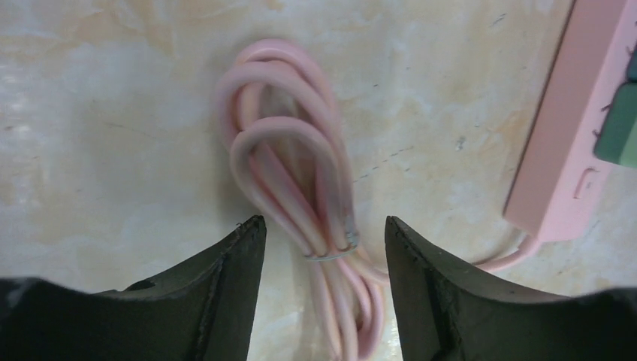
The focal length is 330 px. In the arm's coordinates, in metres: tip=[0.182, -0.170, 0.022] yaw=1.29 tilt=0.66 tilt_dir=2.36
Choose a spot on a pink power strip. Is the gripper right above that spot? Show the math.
Pink power strip: pixel (556, 192)
Spot straight below the gripper: (323, 222)
Error right in the picture ≈ 0.136 m
Error up in the picture ≈ 0.003 m
Picture right, in the arm's axes = (cos(yaw), sin(yaw)) = (cos(1.29), sin(1.29)) = (0.277, 0.961)
Picture up, in the arm's axes = (-sin(yaw), cos(yaw)) = (-0.961, 0.277)
Move = error right × picture right + error up × picture up = 0.136 × (0.277, 0.961) + 0.003 × (-0.961, 0.277) = (0.035, 0.132) m
Goal = tip + move = (0.182, -0.170) + (0.035, 0.132) = (0.217, -0.038) m
Length of the move = √(0.035² + 0.132²) = 0.137 m
Lined up (within 0.02 m)? 0.137 ≥ 0.02, so no
